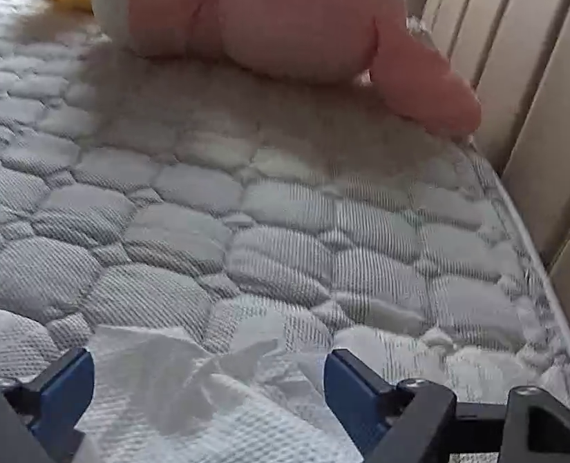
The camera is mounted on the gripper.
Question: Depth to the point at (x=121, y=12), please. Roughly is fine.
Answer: 56 cm.

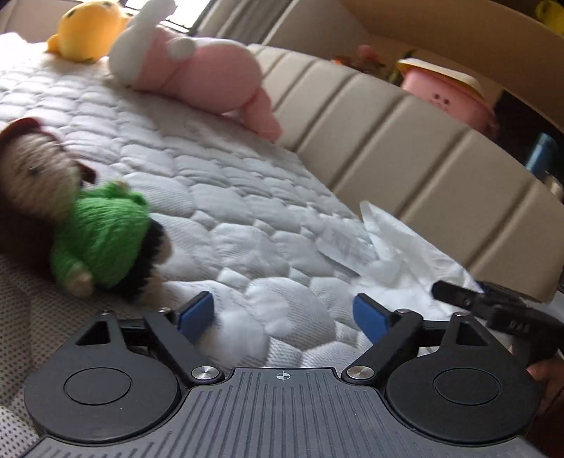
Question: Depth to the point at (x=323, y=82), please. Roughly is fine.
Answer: 70 cm.

